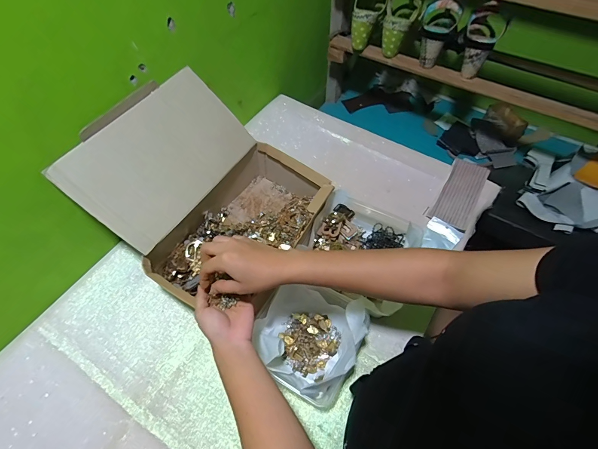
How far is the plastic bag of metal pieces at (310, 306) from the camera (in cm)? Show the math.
Edge pixels: (359, 302), (305, 401)
True span ≈ 18.5 cm
Apparent span = √((359 − 305)² + (401 − 302)²) = 113 px
Focal length ≈ 320 px
Distance from the camera = focal length × true span ÷ apparent span = 320 × 18.5 ÷ 113 = 52.4 cm
